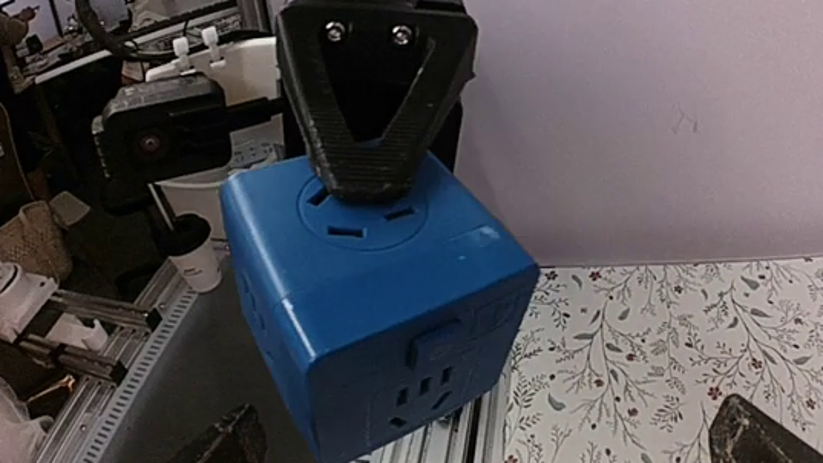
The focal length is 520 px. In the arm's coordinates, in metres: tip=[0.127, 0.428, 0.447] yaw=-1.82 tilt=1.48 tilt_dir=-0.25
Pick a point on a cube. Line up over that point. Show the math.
Cube: pixel (373, 308)
Spot straight below the gripper: below the image
Offset right in the image ≈ -0.021 m
Offset up in the image ≈ 0.016 m
Image right, in the arm's axes = (cos(yaw), sin(yaw)) = (cos(-1.82), sin(-1.82)) = (-0.247, -0.969)
Image up, in the arm's axes = (-sin(yaw), cos(yaw)) = (0.969, -0.247)
Move = offset right × image right + offset up × image up = -0.021 × (-0.247, -0.969) + 0.016 × (0.969, -0.247) = (0.021, 0.016) m
Target = tip + move = (0.127, 0.428) + (0.021, 0.016) = (0.148, 0.444) m
Length of the move = √(0.021² + 0.016²) = 0.026 m
Lined up before the move (within 0.02 m)? 0.026 ≥ 0.02, so no
